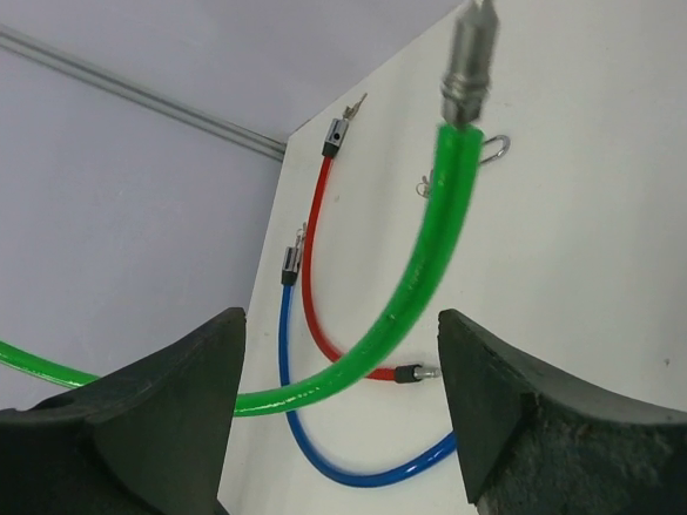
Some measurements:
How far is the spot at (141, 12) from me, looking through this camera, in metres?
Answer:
About 0.665 metres
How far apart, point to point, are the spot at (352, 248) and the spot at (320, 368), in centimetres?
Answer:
About 16.2 centimetres
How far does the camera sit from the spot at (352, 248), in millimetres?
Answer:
About 605 millimetres
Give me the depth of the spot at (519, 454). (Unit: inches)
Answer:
About 3.2 inches
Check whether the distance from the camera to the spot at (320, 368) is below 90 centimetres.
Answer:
Yes
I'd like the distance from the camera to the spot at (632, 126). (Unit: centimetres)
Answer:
About 31.6 centimetres
